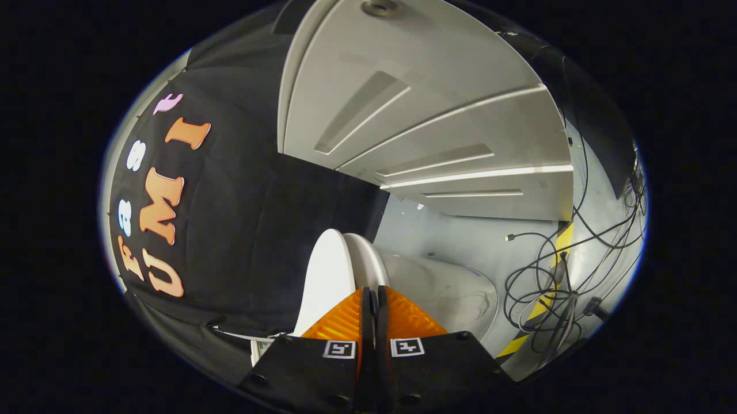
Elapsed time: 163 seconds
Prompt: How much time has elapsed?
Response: 163 seconds

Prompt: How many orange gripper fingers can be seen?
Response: Two fingers

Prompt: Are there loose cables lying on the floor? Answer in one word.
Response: Yes

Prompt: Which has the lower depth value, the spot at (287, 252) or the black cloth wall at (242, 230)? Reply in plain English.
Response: Looking at the spot at (287, 252) and the black cloth wall at (242, 230), the camera sits closer to the black cloth wall at (242, 230).

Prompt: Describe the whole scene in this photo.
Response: A fisheye view looks past a gripper with orange fingers toward white rounded objects and a large pale grey panelled surface. On the left is a black cloth backdrop with colourful letters on it. On the right, tangled black cables lie on a grey floor near yellow and black striped tape.

